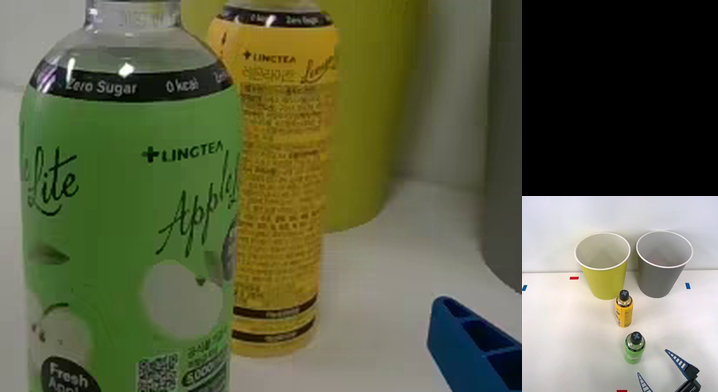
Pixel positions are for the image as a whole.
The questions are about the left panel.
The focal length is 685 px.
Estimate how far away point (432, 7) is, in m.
0.559
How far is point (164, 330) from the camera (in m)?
0.184
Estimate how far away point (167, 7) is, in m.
0.180
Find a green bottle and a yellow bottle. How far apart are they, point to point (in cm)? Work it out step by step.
Green bottle: at (129, 265), depth: about 17.6 cm
Yellow bottle: at (275, 169), depth: about 31.0 cm
Offset in the image plane: about 5.9 cm
Depth offset = 31.0 - 17.6 = 13.4 cm
Distance = sqrt(offset in the image plane^2 + depth offset^2) = sqrt(5.9^2 + 13.4^2) = 14.6 cm
